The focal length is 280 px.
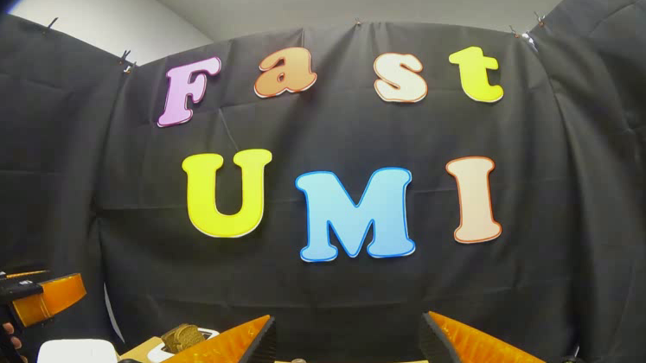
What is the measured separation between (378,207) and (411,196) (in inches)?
4.09

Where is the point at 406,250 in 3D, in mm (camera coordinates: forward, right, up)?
(745, 238, -222)

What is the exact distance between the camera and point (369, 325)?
0.713 metres

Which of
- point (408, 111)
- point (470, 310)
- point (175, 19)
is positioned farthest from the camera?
point (175, 19)

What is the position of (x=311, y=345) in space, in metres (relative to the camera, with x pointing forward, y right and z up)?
(0.722, -0.047, -0.571)

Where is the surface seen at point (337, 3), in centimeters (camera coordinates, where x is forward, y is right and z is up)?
(187.8, 7.7, 170.9)

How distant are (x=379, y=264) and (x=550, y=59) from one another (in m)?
1.082

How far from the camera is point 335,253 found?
773mm

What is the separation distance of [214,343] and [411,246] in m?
0.722

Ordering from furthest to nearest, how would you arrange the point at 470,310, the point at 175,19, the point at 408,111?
the point at 175,19
the point at 408,111
the point at 470,310

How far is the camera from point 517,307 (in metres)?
0.632

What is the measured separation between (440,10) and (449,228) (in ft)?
7.133

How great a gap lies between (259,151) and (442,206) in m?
0.594

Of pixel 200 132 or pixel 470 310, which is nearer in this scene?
pixel 470 310

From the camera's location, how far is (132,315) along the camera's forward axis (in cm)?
77.5

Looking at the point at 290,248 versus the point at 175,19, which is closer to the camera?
the point at 290,248

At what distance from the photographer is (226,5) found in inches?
71.95

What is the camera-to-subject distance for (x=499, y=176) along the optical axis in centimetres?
74.5

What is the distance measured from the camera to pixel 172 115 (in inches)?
36.64

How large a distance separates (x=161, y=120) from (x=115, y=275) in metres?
0.695

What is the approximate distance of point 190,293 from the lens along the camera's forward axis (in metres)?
0.811

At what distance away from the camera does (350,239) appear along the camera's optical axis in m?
0.774

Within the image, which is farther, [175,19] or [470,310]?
[175,19]
